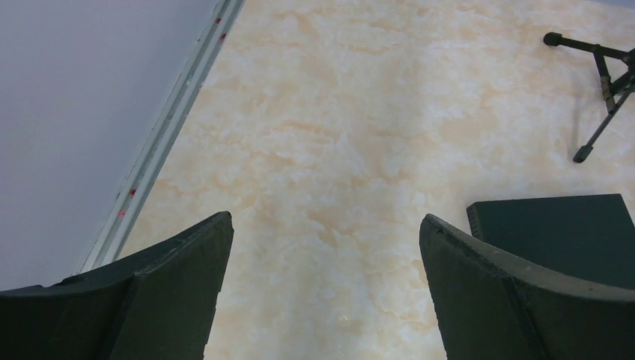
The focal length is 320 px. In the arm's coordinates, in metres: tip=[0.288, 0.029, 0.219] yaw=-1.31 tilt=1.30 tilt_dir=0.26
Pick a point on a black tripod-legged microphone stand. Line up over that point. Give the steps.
Black tripod-legged microphone stand: pixel (620, 86)
Where the gripper would land: (321, 281)
Error right in the picture ≈ 0.361 m
Error up in the picture ≈ 0.218 m
Picture right, in the arm's axes = (cos(yaw), sin(yaw)) = (cos(-1.31), sin(-1.31)) = (0.258, -0.966)
Picture up, in the arm's axes = (-sin(yaw), cos(yaw)) = (0.966, 0.258)
Move = error right * picture right + error up * picture up = 0.361 * (0.258, -0.966) + 0.218 * (0.966, 0.258) = (0.304, -0.292) m
New position = tip + move = (0.288, 0.029) + (0.304, -0.292) = (0.592, -0.263) m
Distance to move = sqrt(0.304^2 + (-0.292)^2) = 0.422 m
Lined up already (within 0.02 m)? 0.422 >= 0.02, so no
